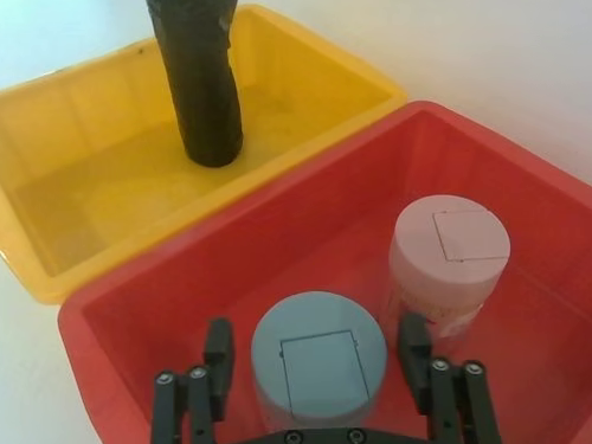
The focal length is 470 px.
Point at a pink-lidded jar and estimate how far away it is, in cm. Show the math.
Position in the image: (450, 245)
Edges: (390, 265), (496, 282)
Size in the image = sqrt((496 - 390)^2 + (282 - 265)^2) = 107 px
Real size ≈ 4.3 cm
Depth = focal length * real size / size in the image = 470 * 4.3 / 107 = 18.9 cm
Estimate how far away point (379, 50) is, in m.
0.357
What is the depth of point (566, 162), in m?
0.287
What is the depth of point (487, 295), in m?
0.195
